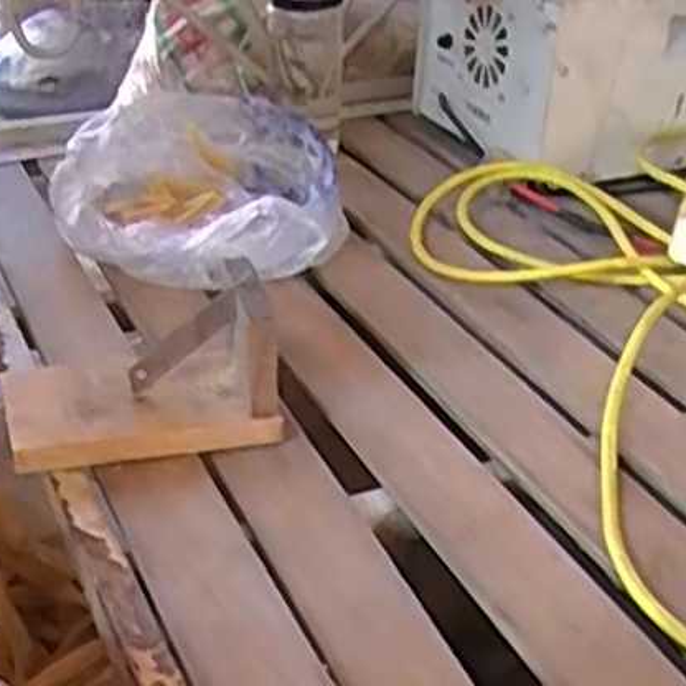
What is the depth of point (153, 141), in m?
0.900
